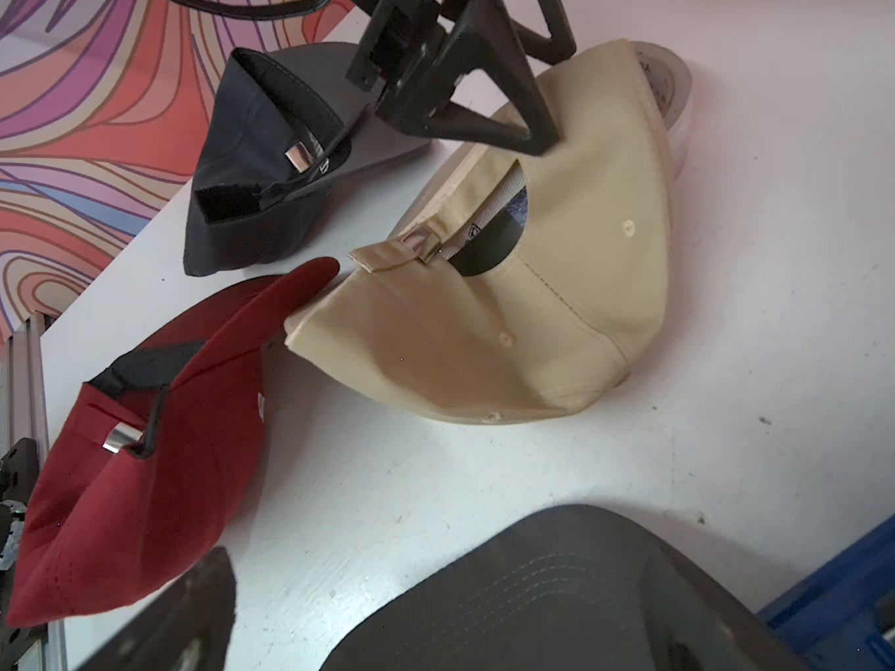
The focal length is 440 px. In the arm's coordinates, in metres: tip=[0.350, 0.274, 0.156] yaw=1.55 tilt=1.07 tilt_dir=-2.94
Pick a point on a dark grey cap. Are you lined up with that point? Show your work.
Dark grey cap: at (516, 596)
Going straight down, the gripper lands at: (552, 598)
Error right in the image ~ -0.016 m
Error up in the image ~ 0.001 m
Image right, in the arm's axes = (cos(yaw), sin(yaw)) = (cos(1.55), sin(1.55)) = (0.021, 1.000)
Image up, in the arm's axes = (-sin(yaw), cos(yaw)) = (-1.000, 0.021)
Move = error right * image right + error up * image up = -0.016 * (0.021, 1.000) + 0.001 * (-1.000, 0.021) = (-0.001, -0.016) m
Goal = tip + move = (0.350, 0.274) + (-0.001, -0.016) = (0.349, 0.258) m
Distance to move = sqrt((-0.001)**2 + (-0.016)**2) = 0.016 m
Lined up (within 0.02 m)? 0.016 < 0.02, so yes
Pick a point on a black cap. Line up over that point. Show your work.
Black cap: at (255, 197)
Going straight down, the gripper lands at: (552, 598)
Error right in the image ~ -0.203 m
Error up in the image ~ 0.263 m
Image right, in the arm's axes = (cos(yaw), sin(yaw)) = (cos(1.55), sin(1.55)) = (0.021, 1.000)
Image up, in the arm's axes = (-sin(yaw), cos(yaw)) = (-1.000, 0.021)
Move = error right * image right + error up * image up = -0.203 * (0.021, 1.000) + 0.263 * (-1.000, 0.021) = (-0.267, -0.197) m
Goal = tip + move = (0.350, 0.274) + (-0.267, -0.197) = (0.083, 0.077) m
Distance to move = sqrt((-0.267)**2 + (-0.197)**2) = 0.332 m
Already lined up (within 0.02 m)? 0.332 >= 0.02, so no
